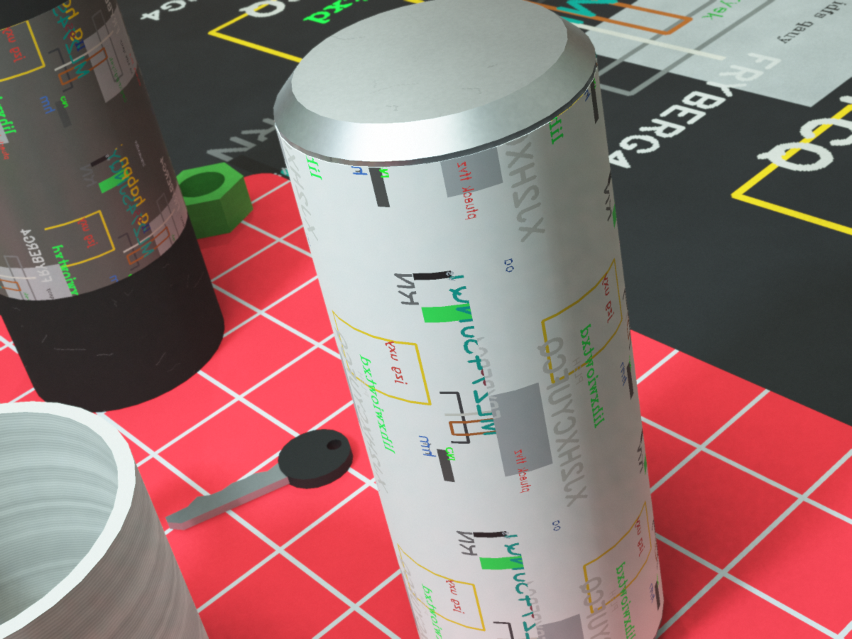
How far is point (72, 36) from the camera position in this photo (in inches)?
13.01

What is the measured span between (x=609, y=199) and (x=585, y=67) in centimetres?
2.4

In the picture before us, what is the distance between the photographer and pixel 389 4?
0.59 metres

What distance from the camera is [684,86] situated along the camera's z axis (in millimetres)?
480

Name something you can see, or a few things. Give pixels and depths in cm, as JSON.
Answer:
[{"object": "key", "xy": [293, 468], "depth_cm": 34.3}]

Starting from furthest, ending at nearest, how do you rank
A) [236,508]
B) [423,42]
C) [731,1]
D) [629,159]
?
[731,1], [629,159], [236,508], [423,42]

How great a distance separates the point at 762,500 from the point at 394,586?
0.09 m

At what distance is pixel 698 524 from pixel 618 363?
8.6 cm

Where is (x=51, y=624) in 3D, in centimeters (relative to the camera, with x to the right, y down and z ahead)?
(-5.8, 4.8, 21.0)

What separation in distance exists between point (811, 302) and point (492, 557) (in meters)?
0.16

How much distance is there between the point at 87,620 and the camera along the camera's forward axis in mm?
216

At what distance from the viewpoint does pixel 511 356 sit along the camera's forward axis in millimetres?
219

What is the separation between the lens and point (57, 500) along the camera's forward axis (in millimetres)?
266

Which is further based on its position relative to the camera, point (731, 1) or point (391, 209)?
point (731, 1)

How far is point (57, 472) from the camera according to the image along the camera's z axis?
262mm

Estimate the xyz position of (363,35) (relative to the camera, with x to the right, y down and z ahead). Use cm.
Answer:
(-1.1, -4.8, 22.7)

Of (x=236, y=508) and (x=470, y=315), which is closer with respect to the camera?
(x=470, y=315)

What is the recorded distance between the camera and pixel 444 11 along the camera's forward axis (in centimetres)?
22.9
